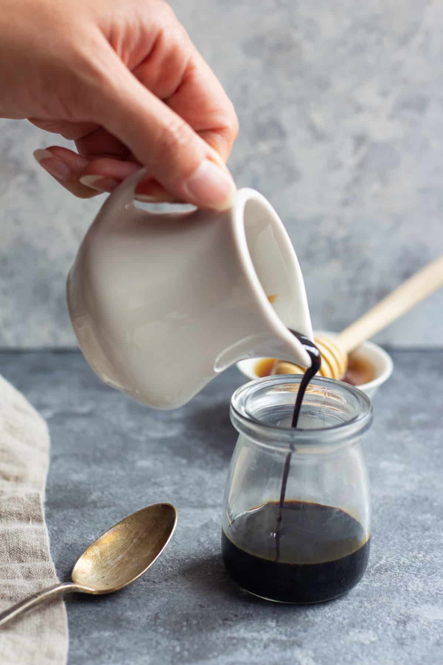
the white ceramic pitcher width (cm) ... 7
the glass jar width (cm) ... 5
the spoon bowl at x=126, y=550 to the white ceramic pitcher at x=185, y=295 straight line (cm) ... 11
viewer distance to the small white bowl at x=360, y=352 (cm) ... 52
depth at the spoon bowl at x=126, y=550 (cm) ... 37
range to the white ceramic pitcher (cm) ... 31
